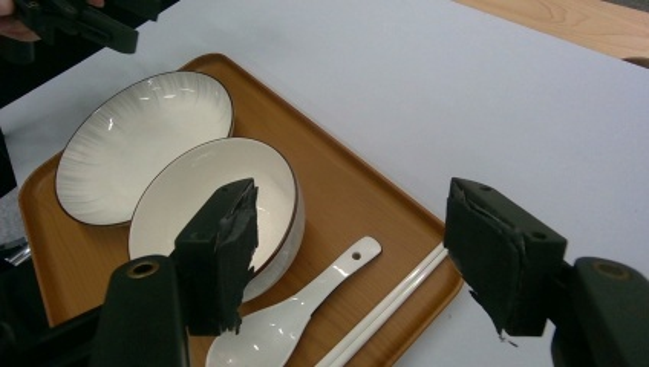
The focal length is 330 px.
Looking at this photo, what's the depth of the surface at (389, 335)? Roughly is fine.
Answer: 21 centimeters.
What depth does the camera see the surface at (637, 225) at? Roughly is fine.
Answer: 21 centimeters.
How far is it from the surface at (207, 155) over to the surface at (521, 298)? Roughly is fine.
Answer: 22 centimeters.
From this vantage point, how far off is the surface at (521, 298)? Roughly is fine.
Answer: 7 centimeters.
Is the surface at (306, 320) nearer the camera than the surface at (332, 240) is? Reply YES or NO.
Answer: YES.
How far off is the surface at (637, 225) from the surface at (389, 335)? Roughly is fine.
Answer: 18 centimeters.
